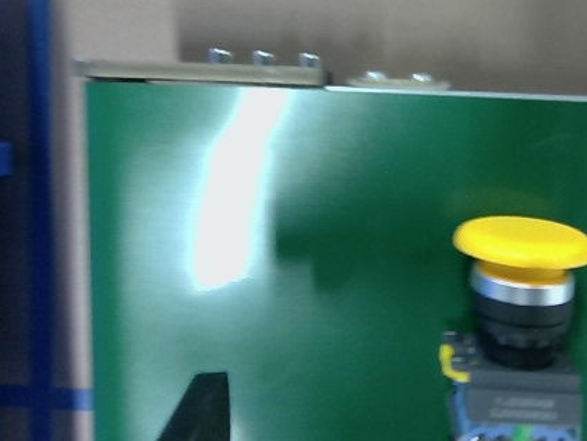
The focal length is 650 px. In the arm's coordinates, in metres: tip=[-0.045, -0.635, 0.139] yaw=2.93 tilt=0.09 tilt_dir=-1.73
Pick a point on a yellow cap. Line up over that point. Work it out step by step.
Yellow cap: pixel (523, 249)
Going straight down, the gripper lands at: (417, 307)
Error right in the picture ≈ 0.035 m
Error up in the picture ≈ 0.024 m
Picture right, in the arm's axes = (cos(yaw), sin(yaw)) = (cos(2.93), sin(2.93)) = (-0.978, 0.210)
Picture up, in the arm's axes = (-sin(yaw), cos(yaw)) = (-0.210, -0.978)
Move = error right × picture right + error up × picture up = 0.035 × (-0.978, 0.210) + 0.024 × (-0.210, -0.978) = (-0.039, -0.016) m
New position = tip + move = (-0.045, -0.635) + (-0.039, -0.016) = (-0.084, -0.651) m
Length of the move = √((-0.039)² + (-0.016)²) = 0.042 m
Lined up to begin with (within 0.02 m)? 0.042 ≥ 0.02, so no
